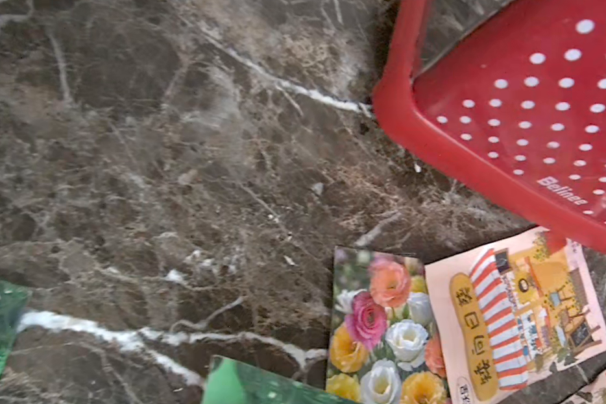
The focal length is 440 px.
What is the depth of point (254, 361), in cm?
26.1
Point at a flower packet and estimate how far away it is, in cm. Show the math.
Location: (520, 321)
Opposite edges: (489, 243), (535, 382)
Span in pixels = sqrt((535 - 489)^2 + (382 - 243)^2) = 146 px
Actual span ≈ 11.0 cm
Distance = focal length * actual span / span in pixels = 440 * 11.0 / 146 = 33.2 cm
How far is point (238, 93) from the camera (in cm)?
27.4
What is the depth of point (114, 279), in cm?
23.6
